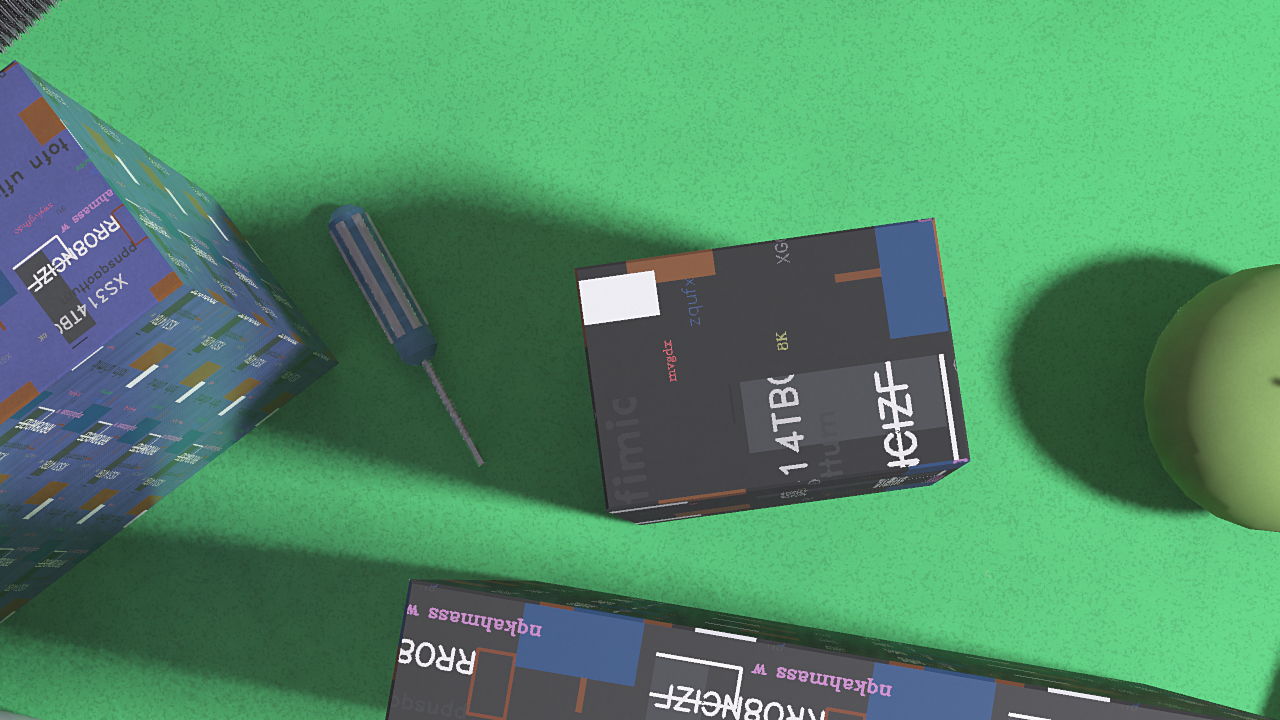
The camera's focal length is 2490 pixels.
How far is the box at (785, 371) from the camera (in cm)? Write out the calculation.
Actual size ≈ 9.4 cm
Edges: (592, 399), (953, 348)
Size in pixels = √((953 - 592)² + (399 - 348)²) = 365 px
Depth = focal length · actual size / size in pixels = 2490 · 9.4 / 365 = 64.1 cm
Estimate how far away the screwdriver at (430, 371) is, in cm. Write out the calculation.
Actual size ≈ 9.5 cm
Edges: (340, 208), (482, 464)
Size in pixels = √((482 - 340)² + (464 - 208)²) = 293 px
Depth = focal length · actual size / size in pixels = 2490 · 9.5 / 293 = 80.7 cm
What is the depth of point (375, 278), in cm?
80.6
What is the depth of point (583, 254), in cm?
81.6
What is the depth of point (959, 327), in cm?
80.8
